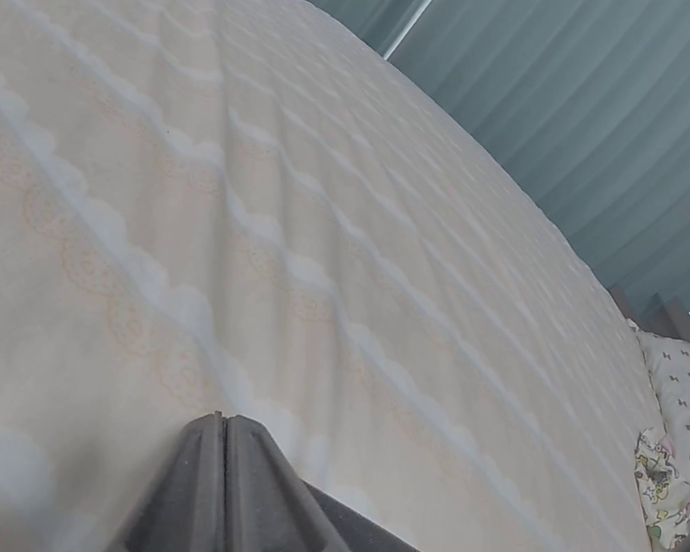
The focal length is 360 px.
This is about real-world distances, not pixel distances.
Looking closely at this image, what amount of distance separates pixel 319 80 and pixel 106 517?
483 millimetres

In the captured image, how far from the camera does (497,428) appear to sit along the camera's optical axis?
245 mm

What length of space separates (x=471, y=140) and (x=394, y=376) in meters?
1.003

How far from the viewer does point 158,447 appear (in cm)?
9.5

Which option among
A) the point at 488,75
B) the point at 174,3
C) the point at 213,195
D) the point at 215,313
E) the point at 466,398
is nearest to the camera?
the point at 215,313

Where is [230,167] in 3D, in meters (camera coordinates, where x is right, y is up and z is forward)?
(-0.065, 0.063, 0.195)

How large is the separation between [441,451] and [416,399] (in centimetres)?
3.1

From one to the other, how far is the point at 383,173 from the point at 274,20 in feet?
1.324

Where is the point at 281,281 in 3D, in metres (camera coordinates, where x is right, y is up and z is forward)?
(-0.030, -0.003, 0.173)

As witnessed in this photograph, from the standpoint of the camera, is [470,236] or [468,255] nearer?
[468,255]

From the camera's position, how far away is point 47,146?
0.382ft

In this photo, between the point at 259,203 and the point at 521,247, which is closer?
the point at 259,203

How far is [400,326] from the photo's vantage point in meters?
0.226

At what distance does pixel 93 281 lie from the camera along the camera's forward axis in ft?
0.348

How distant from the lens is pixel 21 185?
100 mm

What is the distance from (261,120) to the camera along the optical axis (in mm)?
256

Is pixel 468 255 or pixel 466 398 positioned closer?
pixel 466 398

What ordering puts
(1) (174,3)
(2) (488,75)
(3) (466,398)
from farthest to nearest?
1. (2) (488,75)
2. (1) (174,3)
3. (3) (466,398)

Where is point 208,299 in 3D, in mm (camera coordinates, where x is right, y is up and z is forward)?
(-53, -10, 135)

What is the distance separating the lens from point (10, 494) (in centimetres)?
5.9

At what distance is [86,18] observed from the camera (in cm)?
19.3

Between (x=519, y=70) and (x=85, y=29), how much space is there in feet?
4.938

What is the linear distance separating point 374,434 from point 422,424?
1.58 inches
